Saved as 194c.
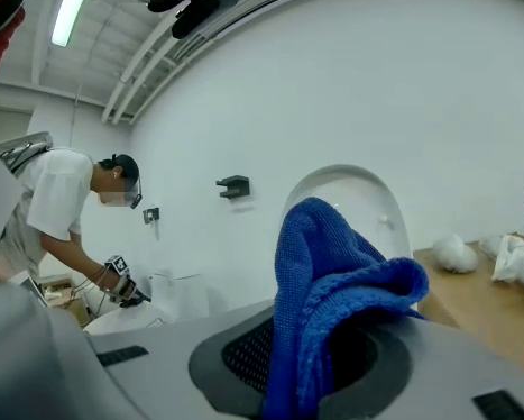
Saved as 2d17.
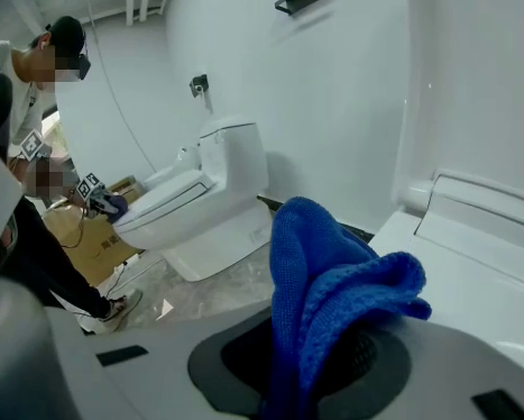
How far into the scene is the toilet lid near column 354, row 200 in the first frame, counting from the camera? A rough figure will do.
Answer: 0.40 m.
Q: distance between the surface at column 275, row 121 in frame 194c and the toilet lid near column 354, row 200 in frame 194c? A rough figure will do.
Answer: 0.72 m.
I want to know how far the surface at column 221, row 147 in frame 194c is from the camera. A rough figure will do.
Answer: 1.16 m.
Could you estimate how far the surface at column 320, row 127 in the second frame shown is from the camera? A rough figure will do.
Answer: 0.62 m.
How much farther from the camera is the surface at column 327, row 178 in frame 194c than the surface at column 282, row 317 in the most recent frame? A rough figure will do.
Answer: 0.39 m.
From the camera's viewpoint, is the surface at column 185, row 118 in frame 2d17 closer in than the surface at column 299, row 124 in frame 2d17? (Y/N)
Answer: N.
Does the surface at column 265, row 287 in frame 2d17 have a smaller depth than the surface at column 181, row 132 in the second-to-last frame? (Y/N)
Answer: Y.
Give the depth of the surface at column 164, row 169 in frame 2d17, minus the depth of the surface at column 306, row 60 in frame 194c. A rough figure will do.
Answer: 1.00 m.
